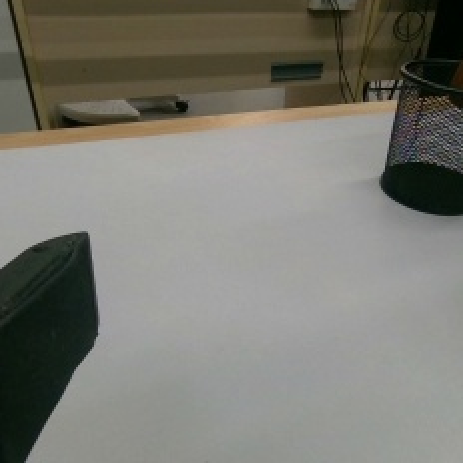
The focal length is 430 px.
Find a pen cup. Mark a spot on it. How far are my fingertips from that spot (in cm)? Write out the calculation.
Where the fingertips would meet: pixel (287, 248), depth ≈ 11.2 cm
Pen cup: pixel (452, 120), depth ≈ 30.1 cm
Forward = object depth - fingertip depth = 30.1 - 11.2 = 18.9 cm
Right of the fingertips ≈ 13.3 cm
Down from the fingertips ≈ -7.8 cm
Distance = sqrt(forward^2 + right^2 + down^2) = sqrt(18.9^2 + 13.3^2 + (-7.8)^2) = 24.4 cm
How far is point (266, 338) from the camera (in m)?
0.23
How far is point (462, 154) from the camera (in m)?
0.31
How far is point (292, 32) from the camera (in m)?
1.51
